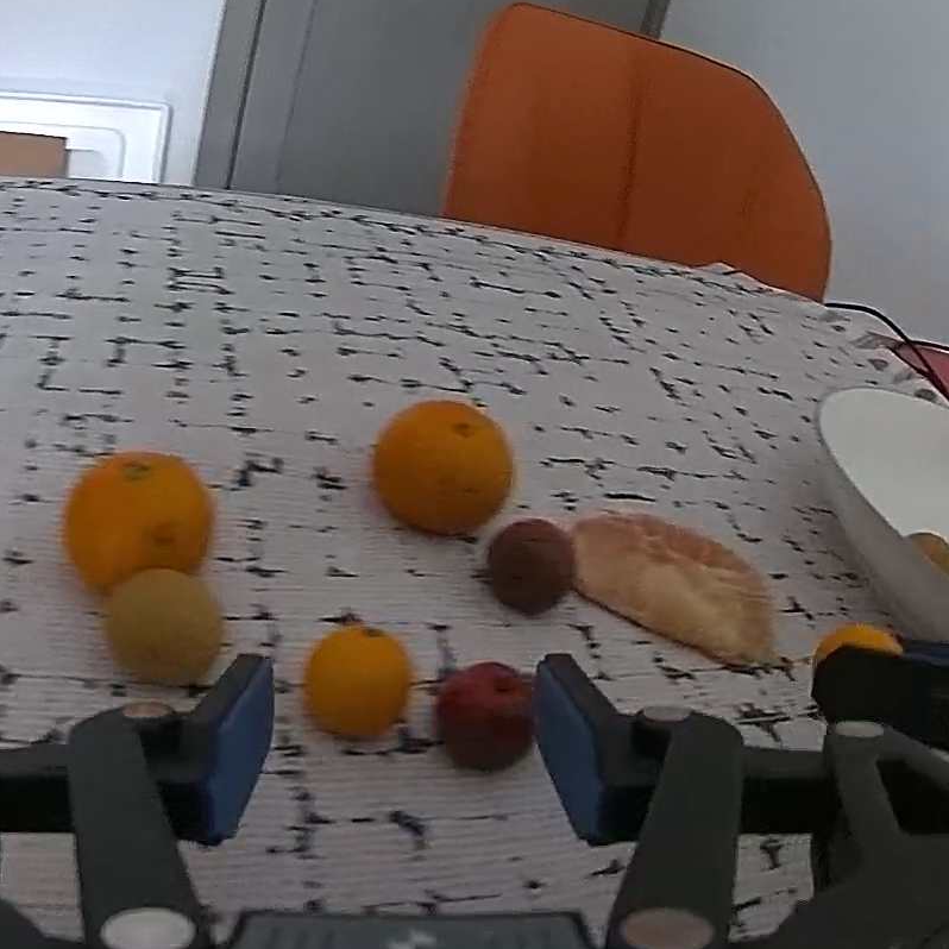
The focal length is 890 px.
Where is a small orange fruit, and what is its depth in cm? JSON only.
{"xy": [358, 680], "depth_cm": 18.6}
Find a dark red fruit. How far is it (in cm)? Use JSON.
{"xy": [528, 565], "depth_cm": 23.8}
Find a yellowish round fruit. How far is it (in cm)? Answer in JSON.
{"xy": [163, 623], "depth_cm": 18.4}
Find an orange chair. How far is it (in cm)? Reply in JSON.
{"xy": [632, 145], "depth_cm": 84.3}
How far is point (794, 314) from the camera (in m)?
0.555
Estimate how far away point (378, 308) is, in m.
0.392
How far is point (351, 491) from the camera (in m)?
0.273
